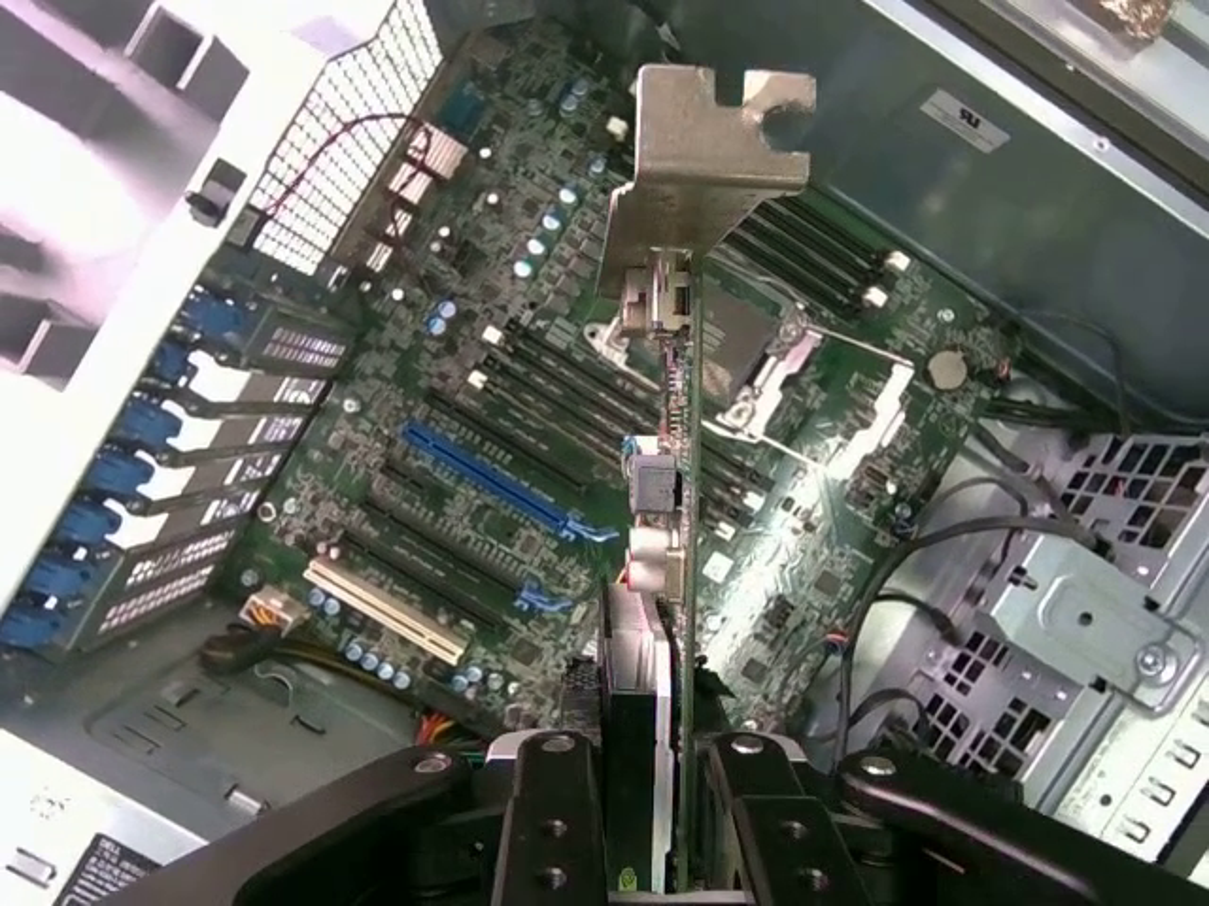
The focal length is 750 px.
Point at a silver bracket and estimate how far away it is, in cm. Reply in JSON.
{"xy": [1068, 608], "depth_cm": 30.1}
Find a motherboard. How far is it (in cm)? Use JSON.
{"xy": [442, 523], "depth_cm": 37.0}
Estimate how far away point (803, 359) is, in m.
0.36
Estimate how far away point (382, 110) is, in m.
0.29
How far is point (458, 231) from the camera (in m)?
0.36
